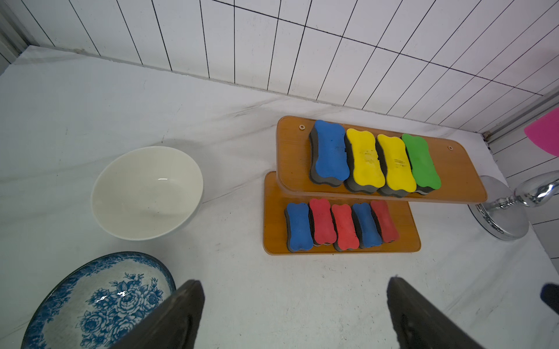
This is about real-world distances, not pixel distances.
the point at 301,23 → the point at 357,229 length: 0.364 m
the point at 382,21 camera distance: 0.369 m
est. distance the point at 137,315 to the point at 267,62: 0.446 m
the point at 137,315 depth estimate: 0.228 m
